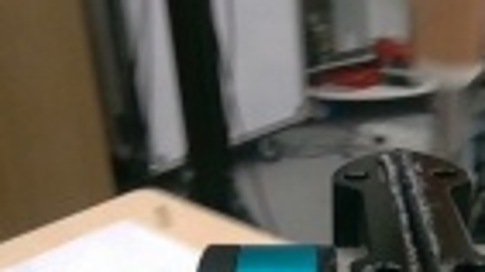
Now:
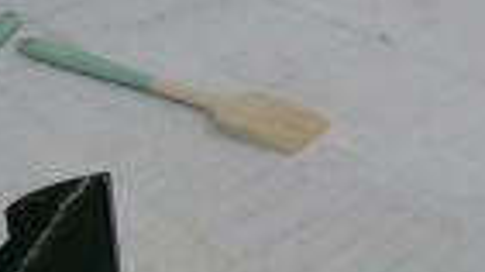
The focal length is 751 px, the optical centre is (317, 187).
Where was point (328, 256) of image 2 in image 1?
out of view
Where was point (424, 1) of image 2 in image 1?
out of view
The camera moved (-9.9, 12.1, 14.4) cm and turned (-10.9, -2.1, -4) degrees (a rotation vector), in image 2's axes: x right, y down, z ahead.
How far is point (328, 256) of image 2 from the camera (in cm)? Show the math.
Same point in image 1: out of view, so can't triangulate
Estimated depth ~ 26.4 cm
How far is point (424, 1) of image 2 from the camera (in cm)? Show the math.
Same point in image 1: out of view, so can't triangulate
Estimated depth ~ 47.2 cm
